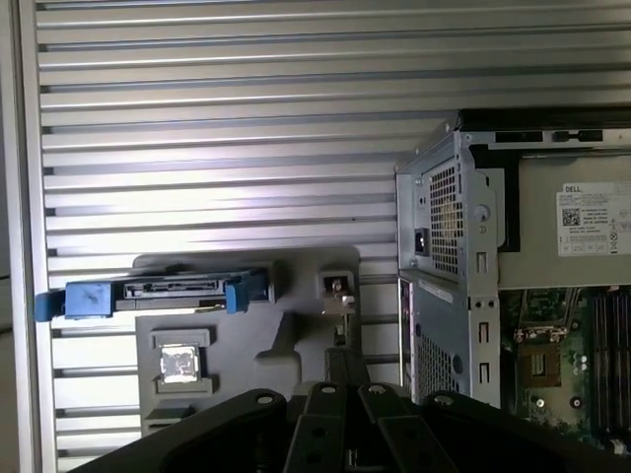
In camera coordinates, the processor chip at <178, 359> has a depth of 36 centimeters.
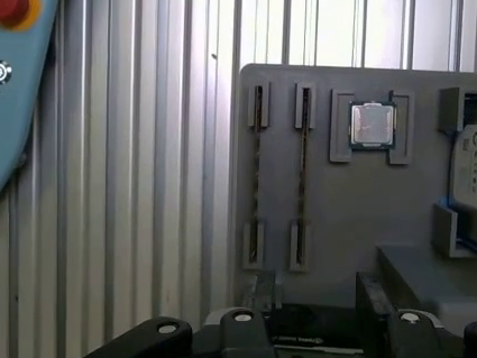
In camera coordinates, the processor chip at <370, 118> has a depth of 34 centimeters.
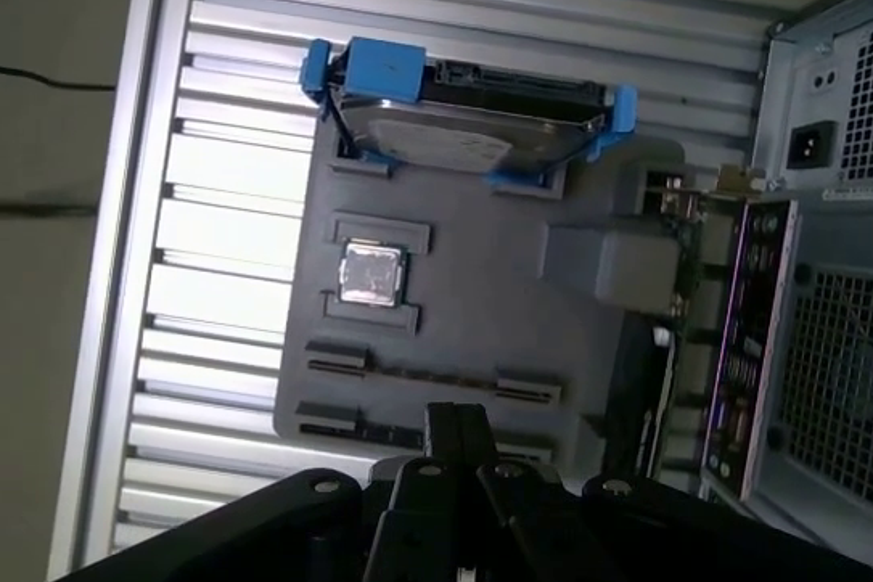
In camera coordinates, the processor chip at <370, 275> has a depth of 36 centimeters.
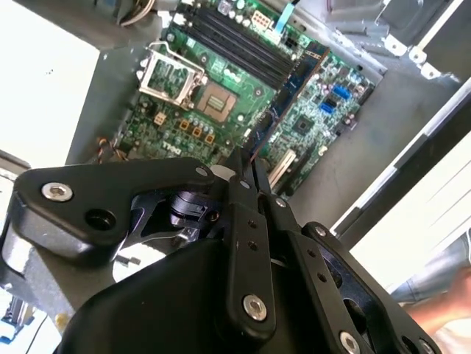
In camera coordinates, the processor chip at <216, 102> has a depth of 36 centimeters.
